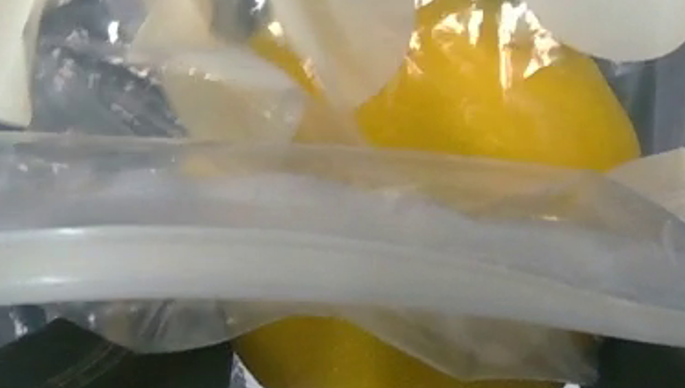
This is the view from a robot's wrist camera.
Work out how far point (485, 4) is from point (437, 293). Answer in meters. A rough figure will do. About 0.04 m.
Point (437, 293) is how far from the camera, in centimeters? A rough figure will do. About 9 cm.
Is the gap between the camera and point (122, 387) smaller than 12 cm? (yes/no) Yes.
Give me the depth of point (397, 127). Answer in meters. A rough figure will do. About 0.10 m.
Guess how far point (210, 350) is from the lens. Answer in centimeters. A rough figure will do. About 12 cm.
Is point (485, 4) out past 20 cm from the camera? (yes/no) No.
